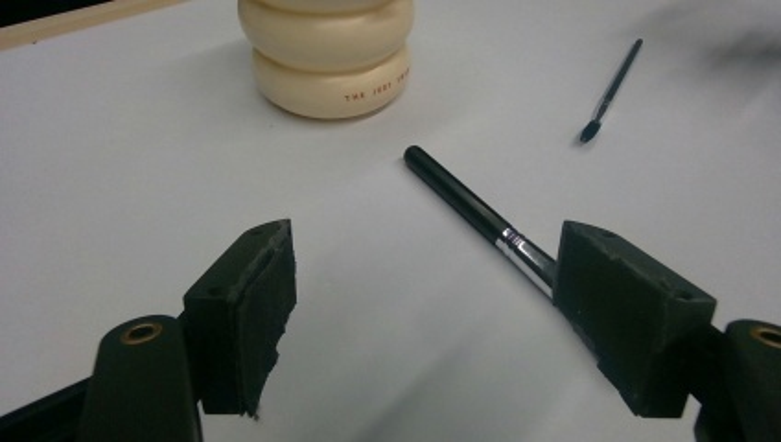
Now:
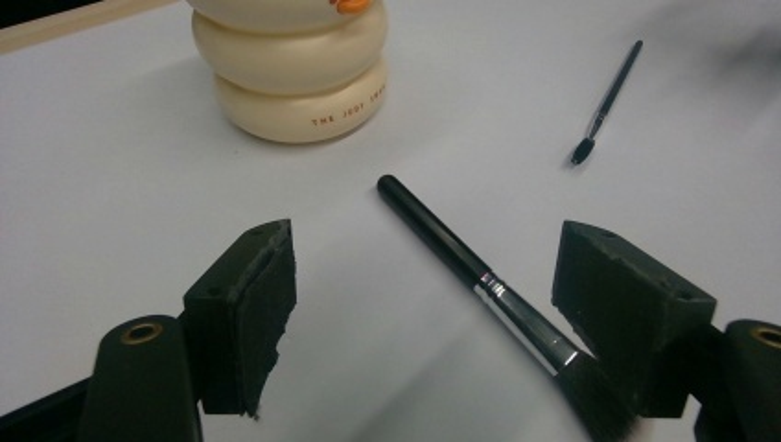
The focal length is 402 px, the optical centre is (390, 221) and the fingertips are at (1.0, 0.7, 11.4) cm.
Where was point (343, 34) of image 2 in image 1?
[378, 16]
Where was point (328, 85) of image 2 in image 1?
[359, 64]
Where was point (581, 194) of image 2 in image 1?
[589, 169]
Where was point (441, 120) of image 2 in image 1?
[460, 103]
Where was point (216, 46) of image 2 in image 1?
[259, 23]
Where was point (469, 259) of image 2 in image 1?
[490, 216]
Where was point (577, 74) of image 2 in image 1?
[583, 66]
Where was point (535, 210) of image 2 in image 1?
[548, 181]
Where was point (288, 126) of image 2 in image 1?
[322, 100]
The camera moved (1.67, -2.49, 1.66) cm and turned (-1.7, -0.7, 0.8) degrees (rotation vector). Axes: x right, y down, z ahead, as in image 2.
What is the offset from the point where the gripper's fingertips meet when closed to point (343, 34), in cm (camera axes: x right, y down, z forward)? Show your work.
Match in image 1: (378, 16)
Lens distortion: small
With the camera's turn undone = (378, 16) rotated by (1.7, 0.7, -0.8) degrees = (380, 1)
Disparity in x = 380 - 343 = 37 px
Pixels from centre = 380 - 390 = -10 px
Depth = (focal length × move right - pixels from centre × move ahead) / disparity = (402 × 1.67 - (-10) × 1.66) / 37 = (671.34 - (-16.6)) / 37 = 687.94 / 37 = 18.6 cm
Right of the camera = (x - centre x) × depth / focal length = (343 - 390) × 18.6 / 402 = -2.2 cm
Down from the camera = (y - centre y) × depth / focal length = (34 - 221) × 18.6 / 402 = -8.7 cm
From the fingertips = (right, down, depth) - fingertips = (-2.2, -8.7, 18.6) - (1.0, 0.7, 11.4) = (-3.2, -9.4, 7.2) cm
If I closed now, would that point be between the fingertips? no
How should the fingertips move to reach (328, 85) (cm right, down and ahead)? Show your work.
Match in image 1: (359, 64)
Lens distortion: small
With the camera's turn undone = (359, 64) rotated by (1.7, 0.7, -0.8) degrees = (361, 51)
Disparity in y = 51 - 85 = -34 px
Pixels from centre = 51 - 221 = -170 px
Depth = (focal length × move down - pixels from centre × move ahead) / disparity = (402 × (-2.49) - (-170) × 1.66) / (-34) = (-1000.98 - (-282.2)) / (-34) = -718.78 / (-34) = 21.1 cm
Right of the camera = (x - centre x) × depth / focal length = (328 - 390) × 21.1 / 402 = -3.3 cm
Down from the camera = (y - centre y) × depth / focal length = (85 - 221) × 21.1 / 402 = -7.1 cm
From the fingertips = (right, down, depth) - fingertips = (-3.3, -7.1, 21.1) - (1.0, 0.7, 11.4) = (-4.3, -7.8, 9.7) cm
If I closed now, would that point be between the fingertips? no
